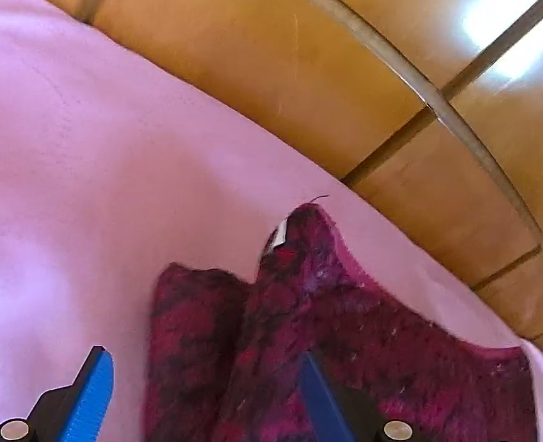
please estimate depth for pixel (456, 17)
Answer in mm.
~326mm
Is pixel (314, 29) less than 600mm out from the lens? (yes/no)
yes
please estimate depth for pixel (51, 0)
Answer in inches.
~11.9in
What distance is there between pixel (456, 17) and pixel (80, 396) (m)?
~0.427m
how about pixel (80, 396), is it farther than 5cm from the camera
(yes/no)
yes
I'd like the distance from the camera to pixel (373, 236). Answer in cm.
~42.8cm
